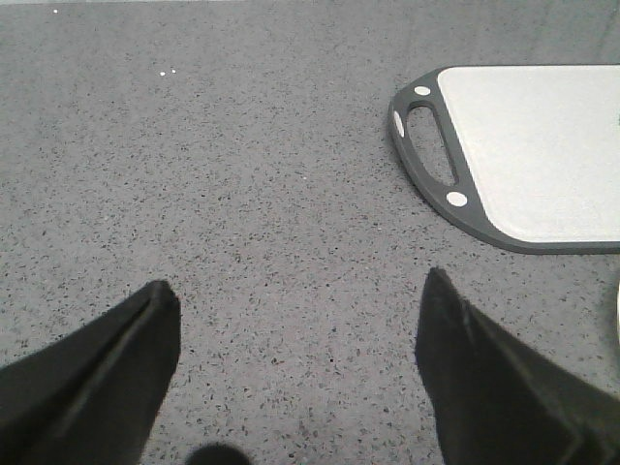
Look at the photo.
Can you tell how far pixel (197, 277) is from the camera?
Roughly 32.0 cm from the viewpoint.

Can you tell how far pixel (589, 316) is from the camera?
Roughly 30.0 cm from the viewpoint.

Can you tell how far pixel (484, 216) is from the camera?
Roughly 35.0 cm from the viewpoint.

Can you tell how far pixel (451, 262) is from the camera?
Roughly 32.9 cm from the viewpoint.

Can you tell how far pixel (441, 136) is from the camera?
Roughly 42.4 cm from the viewpoint.

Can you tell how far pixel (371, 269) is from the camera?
Roughly 32.5 cm from the viewpoint.

